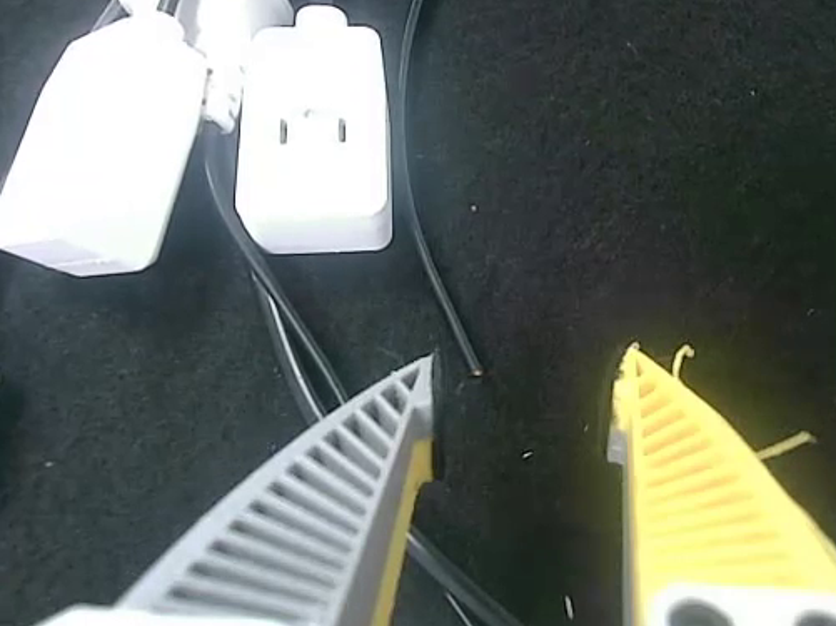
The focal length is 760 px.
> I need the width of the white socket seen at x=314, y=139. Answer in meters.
0.031 m
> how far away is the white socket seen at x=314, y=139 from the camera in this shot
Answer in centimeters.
15.9 cm
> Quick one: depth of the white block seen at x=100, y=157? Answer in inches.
5.9 in
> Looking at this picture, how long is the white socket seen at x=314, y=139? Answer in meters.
0.058 m
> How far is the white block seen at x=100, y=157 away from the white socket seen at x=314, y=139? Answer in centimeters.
4.1 cm
